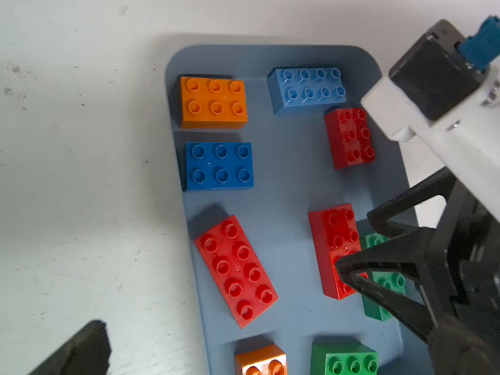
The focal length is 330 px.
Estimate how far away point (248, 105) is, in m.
0.274
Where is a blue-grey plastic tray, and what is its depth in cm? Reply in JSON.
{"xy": [299, 182], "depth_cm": 27.9}
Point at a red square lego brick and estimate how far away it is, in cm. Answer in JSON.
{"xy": [225, 247], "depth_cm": 22.7}
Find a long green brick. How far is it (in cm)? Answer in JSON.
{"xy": [344, 365], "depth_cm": 24.3}
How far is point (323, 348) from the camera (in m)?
0.247
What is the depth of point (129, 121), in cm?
23.5
